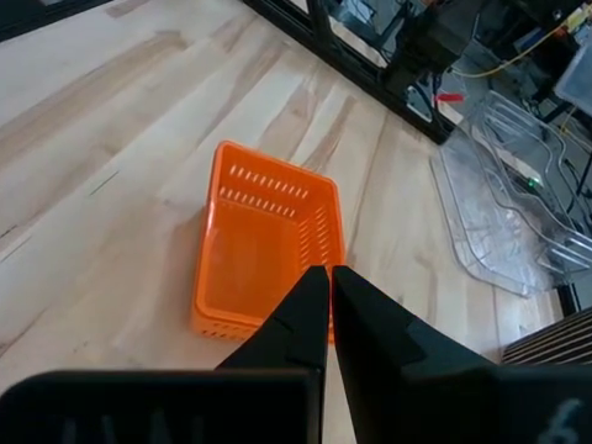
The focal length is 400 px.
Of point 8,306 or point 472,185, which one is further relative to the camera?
point 472,185

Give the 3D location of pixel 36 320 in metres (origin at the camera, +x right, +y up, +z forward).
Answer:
(-0.162, -0.061, 0.250)

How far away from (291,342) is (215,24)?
1.976 feet

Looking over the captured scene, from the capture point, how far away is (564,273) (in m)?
0.478

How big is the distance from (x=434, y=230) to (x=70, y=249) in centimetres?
42.6

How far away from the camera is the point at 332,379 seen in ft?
1.078

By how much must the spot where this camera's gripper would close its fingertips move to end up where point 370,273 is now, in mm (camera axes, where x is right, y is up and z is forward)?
(67, -35, 314)

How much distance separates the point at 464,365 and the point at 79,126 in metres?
0.377

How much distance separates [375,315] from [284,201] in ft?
0.992

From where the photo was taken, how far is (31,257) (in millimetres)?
269

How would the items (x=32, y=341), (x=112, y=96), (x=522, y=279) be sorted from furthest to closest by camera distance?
(x=522, y=279), (x=112, y=96), (x=32, y=341)

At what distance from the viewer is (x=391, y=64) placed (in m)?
0.666

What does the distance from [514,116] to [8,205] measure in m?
0.650

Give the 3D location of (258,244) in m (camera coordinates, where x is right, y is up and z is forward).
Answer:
(-0.033, -0.020, 0.360)

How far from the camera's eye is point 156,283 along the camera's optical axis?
30.1 centimetres

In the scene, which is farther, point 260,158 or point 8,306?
point 260,158

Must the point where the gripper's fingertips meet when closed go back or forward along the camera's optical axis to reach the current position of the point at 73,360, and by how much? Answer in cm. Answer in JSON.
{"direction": "forward", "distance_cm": 13.8}

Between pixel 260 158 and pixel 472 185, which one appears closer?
pixel 260 158

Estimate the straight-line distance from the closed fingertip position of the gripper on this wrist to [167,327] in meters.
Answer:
0.213

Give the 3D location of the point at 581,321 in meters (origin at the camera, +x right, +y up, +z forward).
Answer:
(0.282, -0.098, 0.388)

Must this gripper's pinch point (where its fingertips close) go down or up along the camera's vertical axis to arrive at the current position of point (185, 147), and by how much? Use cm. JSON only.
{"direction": "up", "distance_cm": 9.3}

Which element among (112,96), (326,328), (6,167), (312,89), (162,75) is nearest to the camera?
(326,328)

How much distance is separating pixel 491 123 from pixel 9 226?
0.625 metres

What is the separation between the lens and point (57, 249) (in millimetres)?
280

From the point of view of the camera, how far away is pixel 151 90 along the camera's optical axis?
1.392 ft

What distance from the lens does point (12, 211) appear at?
0.920 ft

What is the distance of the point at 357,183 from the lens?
0.513 meters
